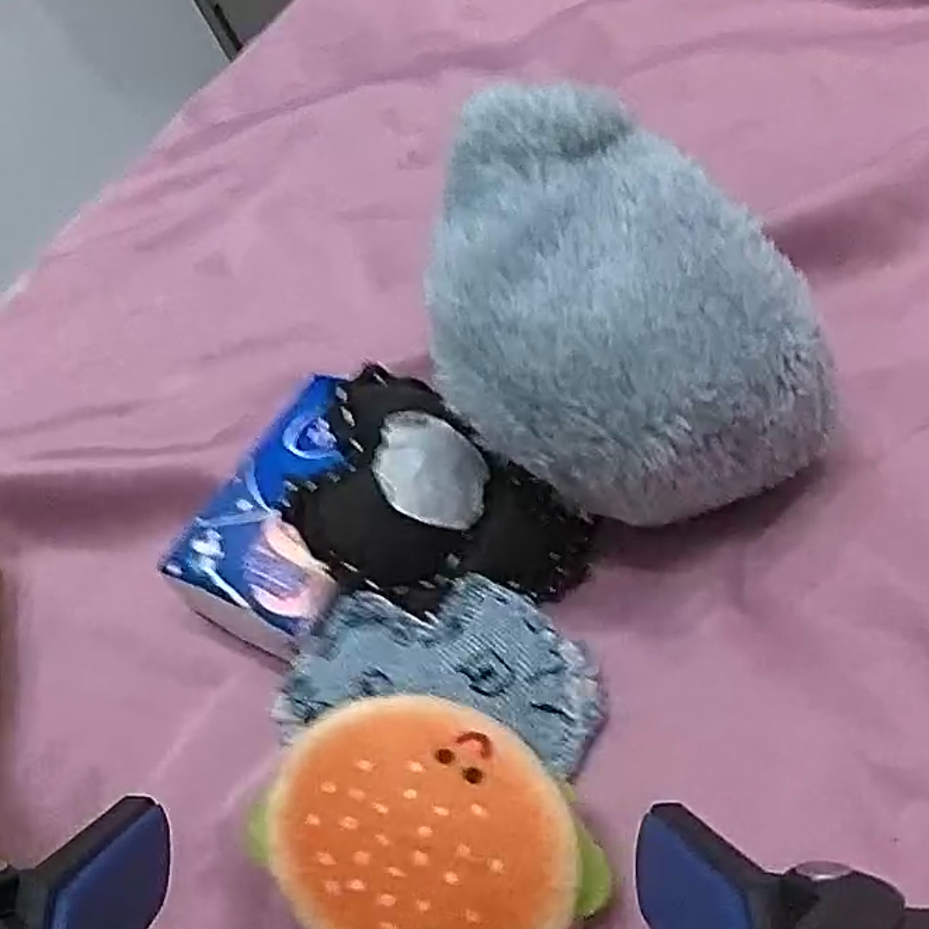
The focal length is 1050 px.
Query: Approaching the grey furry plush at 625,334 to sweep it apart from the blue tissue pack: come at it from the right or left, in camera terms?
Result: Left
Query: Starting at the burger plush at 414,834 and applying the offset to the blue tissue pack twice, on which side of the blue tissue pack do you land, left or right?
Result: Left
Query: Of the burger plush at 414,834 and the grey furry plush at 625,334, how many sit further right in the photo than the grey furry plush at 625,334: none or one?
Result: None
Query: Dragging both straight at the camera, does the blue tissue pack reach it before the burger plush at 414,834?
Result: No
